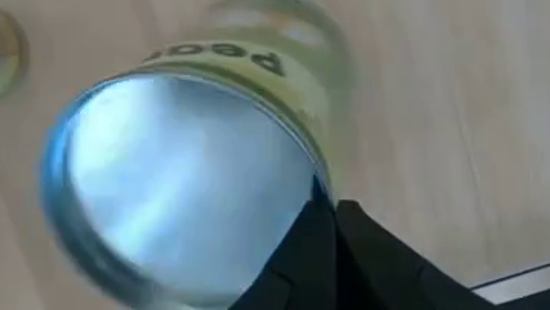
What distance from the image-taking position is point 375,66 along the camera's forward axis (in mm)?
208

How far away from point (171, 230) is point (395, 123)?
0.390 feet

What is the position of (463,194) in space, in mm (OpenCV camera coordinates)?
(82, 17, 215)

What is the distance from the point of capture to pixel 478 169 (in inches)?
8.43

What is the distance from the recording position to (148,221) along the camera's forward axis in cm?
12.7

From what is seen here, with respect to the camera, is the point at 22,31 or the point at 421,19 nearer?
the point at 421,19

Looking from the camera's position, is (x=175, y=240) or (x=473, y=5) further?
(x=473, y=5)

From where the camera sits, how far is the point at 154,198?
12.5 centimetres

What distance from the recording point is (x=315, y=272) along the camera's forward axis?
71mm

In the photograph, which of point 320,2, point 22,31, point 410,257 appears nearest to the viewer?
point 410,257

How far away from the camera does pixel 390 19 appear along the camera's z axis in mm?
205

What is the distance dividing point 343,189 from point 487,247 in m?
0.069

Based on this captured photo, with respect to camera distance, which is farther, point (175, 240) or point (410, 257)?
point (175, 240)

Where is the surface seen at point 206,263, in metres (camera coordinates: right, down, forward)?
(-0.018, 0.028, 0.128)

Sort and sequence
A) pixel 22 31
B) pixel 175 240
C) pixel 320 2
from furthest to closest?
pixel 22 31, pixel 320 2, pixel 175 240

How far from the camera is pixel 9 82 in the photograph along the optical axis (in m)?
0.340

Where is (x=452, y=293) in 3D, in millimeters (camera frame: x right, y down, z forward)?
(23, 18, 65)

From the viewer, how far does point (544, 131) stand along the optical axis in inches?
8.32

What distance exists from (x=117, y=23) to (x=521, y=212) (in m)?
0.279

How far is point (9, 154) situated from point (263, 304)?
35.1 centimetres

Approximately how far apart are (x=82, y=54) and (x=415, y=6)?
24.2 centimetres

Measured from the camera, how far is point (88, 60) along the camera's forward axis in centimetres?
34.8
